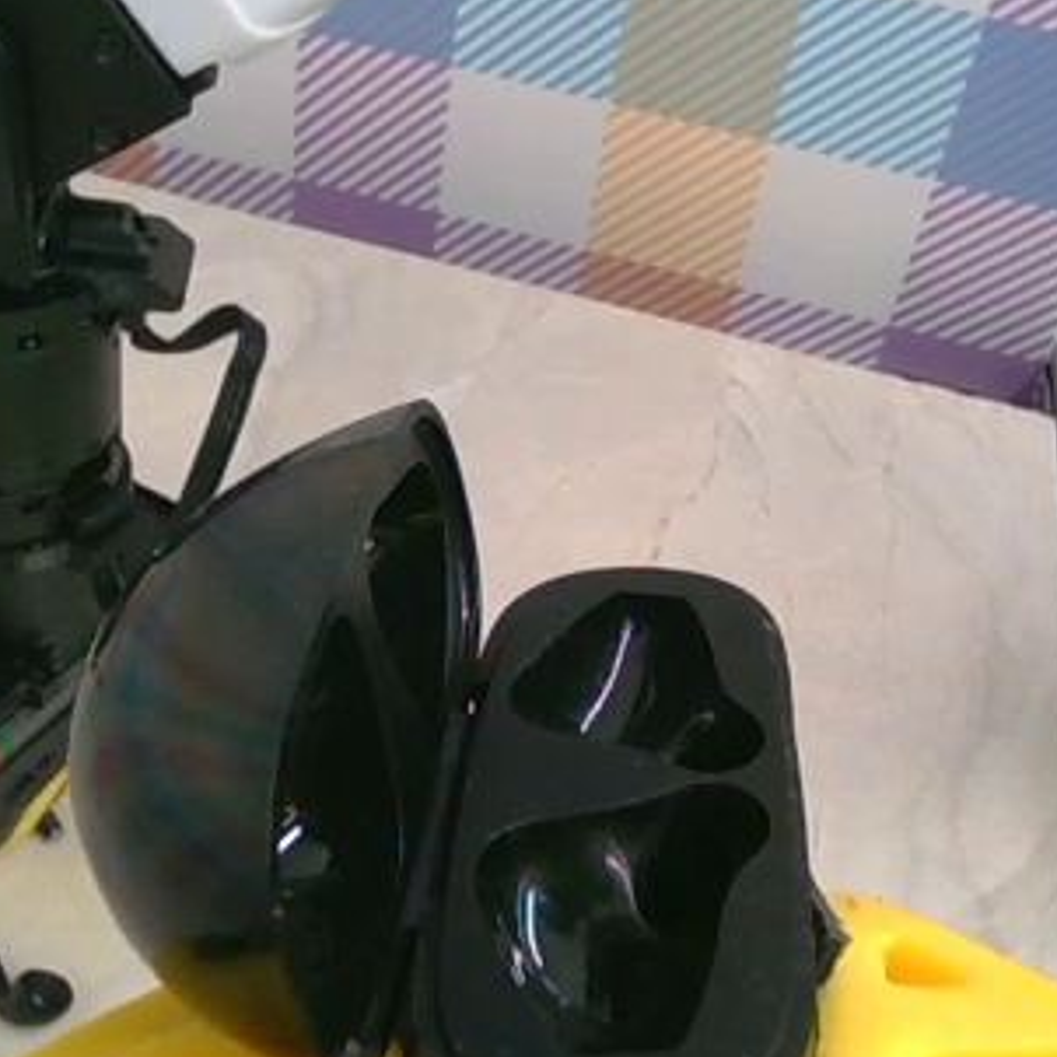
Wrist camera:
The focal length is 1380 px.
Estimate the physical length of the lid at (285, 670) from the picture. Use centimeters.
3.5cm

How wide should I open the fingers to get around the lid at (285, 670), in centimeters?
2.1cm

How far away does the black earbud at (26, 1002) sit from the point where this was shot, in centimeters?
36.6cm

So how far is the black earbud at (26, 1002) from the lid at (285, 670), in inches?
13.9in

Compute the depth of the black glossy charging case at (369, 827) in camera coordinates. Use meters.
0.073m

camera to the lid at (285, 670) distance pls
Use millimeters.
71mm

